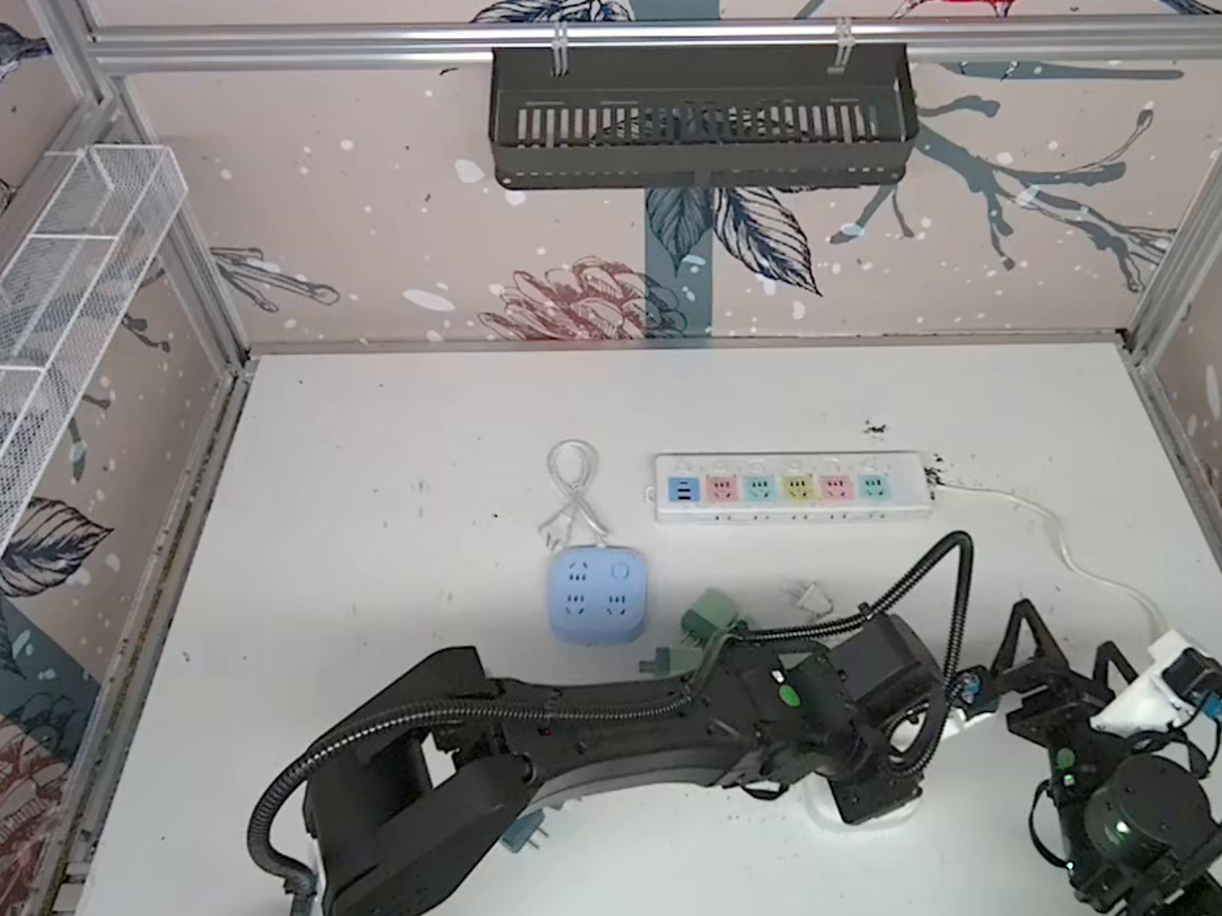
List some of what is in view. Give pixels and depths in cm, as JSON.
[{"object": "blue square socket hub", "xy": [597, 592], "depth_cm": 98.2}, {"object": "green plug adapter", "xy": [715, 610], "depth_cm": 98.4}, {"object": "teal plug adapter", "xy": [517, 837], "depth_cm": 82.8}, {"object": "white blue hub cable", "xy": [572, 461], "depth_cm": 111.3}, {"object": "white multicolour power strip", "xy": [687, 486], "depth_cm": 105.4}, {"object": "white power strip cable", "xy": [1088, 576], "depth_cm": 101.0}]
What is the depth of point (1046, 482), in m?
1.101
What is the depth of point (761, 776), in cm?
60.7
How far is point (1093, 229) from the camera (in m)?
1.151
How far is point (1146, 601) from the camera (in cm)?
98.5
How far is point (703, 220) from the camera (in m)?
1.148
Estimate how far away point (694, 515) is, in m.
1.044
